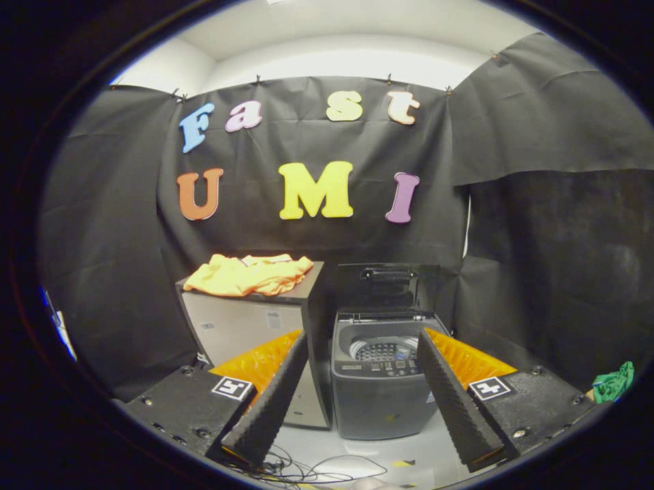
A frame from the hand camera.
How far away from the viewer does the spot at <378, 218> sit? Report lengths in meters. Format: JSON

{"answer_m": 1.087}

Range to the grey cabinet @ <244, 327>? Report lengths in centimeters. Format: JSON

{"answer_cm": 51.0}

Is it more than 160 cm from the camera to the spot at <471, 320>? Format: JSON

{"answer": false}

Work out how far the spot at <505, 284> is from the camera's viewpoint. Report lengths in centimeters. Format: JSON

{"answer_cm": 71.3}

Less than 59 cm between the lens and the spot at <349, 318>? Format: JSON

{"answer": false}

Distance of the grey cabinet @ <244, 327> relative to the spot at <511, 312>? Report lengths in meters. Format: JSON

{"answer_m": 1.028}

